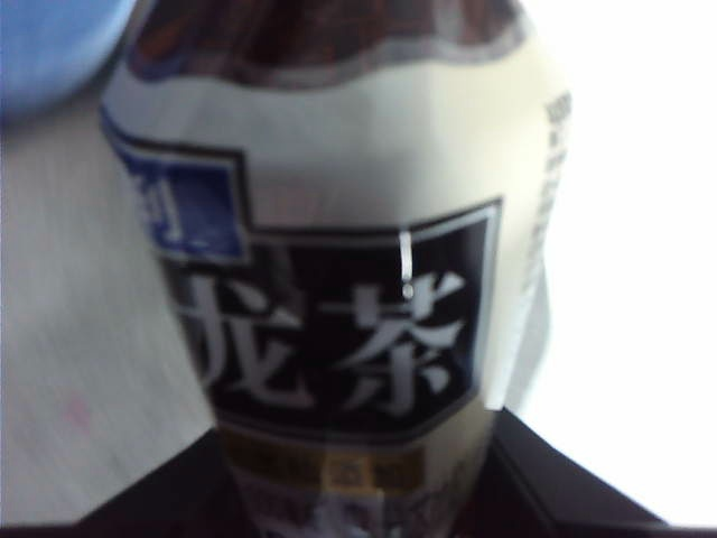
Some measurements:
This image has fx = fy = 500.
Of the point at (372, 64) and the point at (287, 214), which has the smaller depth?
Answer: point at (287, 214)
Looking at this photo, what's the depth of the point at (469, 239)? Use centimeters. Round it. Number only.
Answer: 14
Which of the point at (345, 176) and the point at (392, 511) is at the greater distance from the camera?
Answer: point at (345, 176)
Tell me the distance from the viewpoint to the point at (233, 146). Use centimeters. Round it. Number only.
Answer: 14
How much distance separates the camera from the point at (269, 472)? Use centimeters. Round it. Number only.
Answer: 8
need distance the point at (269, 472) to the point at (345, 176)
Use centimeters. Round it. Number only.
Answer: 8
